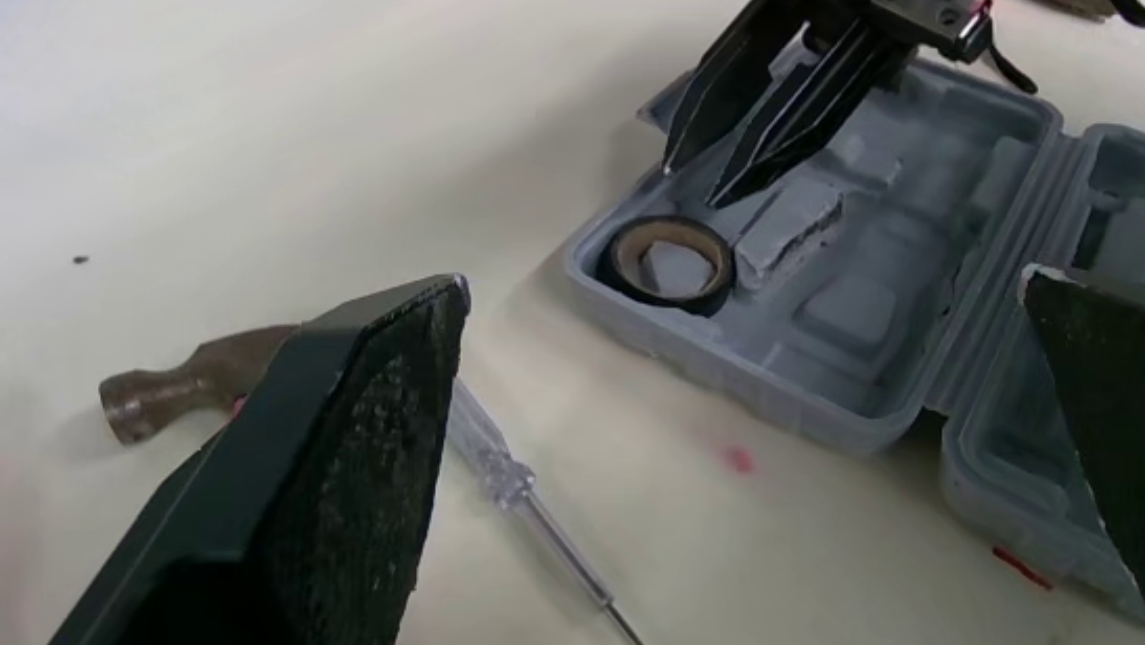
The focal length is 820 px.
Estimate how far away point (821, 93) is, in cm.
26.3
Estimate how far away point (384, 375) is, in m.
0.076
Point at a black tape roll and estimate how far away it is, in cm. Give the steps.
Location: (620, 258)
Edge pixels: (607, 246), (733, 278)
Span in pixels = √((733 − 607)² + (278 − 246)²) = 130 px
Actual span ≈ 4.1 cm
Distance from the camera = focal length × actual span / span in pixels = 820 × 4.1 / 130 = 25.9 cm
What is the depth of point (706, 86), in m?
0.275
